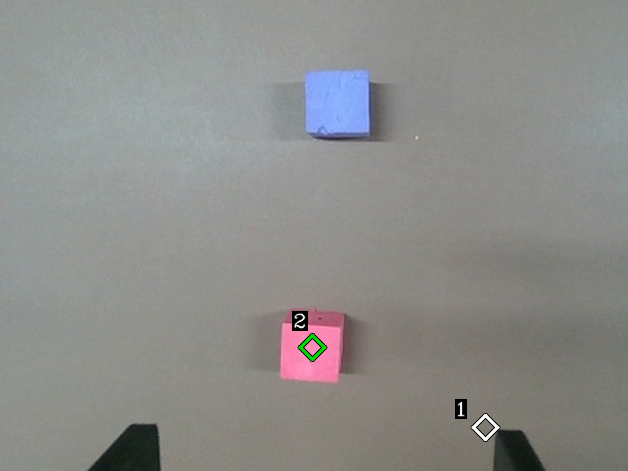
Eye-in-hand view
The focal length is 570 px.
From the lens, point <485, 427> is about 0.626 meters away.
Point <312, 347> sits 0.576 meters from the camera.
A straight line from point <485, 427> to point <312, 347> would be 0.228 meters long.
